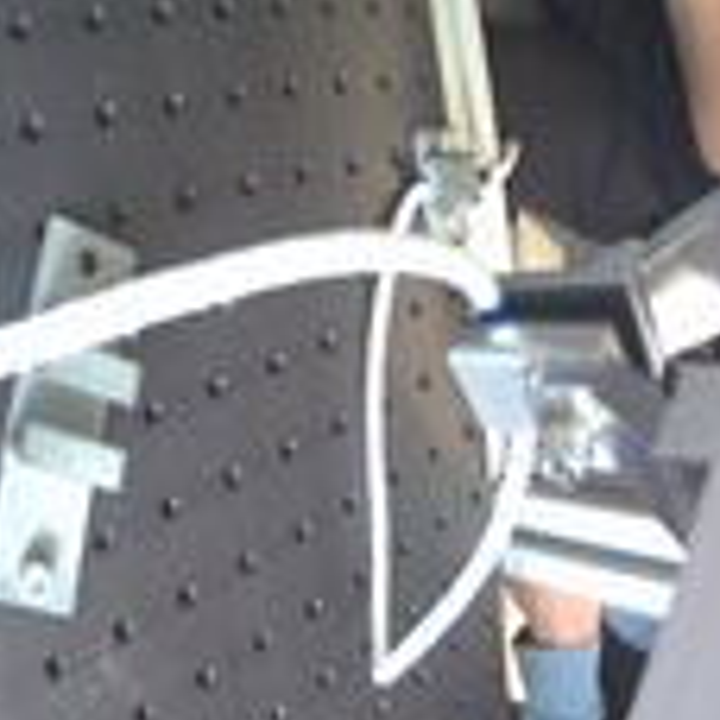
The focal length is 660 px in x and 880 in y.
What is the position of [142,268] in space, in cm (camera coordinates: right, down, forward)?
(-7.2, -2.3, 21.0)

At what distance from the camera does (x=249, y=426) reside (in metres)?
0.238

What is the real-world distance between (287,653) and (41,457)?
0.123m

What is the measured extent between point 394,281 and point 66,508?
153 millimetres

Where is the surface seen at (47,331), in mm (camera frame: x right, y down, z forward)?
(-53, -3, 104)

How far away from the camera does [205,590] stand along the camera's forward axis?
0.227 m

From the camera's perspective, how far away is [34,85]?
0.605ft

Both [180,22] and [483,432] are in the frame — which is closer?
[180,22]

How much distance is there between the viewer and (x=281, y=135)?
24.5 cm

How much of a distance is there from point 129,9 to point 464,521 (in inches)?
8.88

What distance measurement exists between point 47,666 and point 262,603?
0.083 m

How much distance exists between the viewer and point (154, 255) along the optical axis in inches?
8.39

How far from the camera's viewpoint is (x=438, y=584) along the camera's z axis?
0.304 meters

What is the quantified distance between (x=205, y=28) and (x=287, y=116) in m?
0.041

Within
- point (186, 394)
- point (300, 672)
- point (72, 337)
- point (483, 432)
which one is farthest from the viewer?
point (483, 432)

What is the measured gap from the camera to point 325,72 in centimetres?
25.8

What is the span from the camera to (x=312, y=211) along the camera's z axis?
0.255 m

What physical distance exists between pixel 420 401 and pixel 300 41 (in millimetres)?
127

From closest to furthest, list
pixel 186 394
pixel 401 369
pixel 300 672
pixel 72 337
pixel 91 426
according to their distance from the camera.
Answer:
1. pixel 72 337
2. pixel 91 426
3. pixel 186 394
4. pixel 300 672
5. pixel 401 369

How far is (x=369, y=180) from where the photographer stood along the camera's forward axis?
0.897ft

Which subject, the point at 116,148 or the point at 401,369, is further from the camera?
the point at 401,369

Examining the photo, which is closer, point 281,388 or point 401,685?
point 281,388

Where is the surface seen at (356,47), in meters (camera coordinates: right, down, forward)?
(-0.001, -0.099, 0.268)
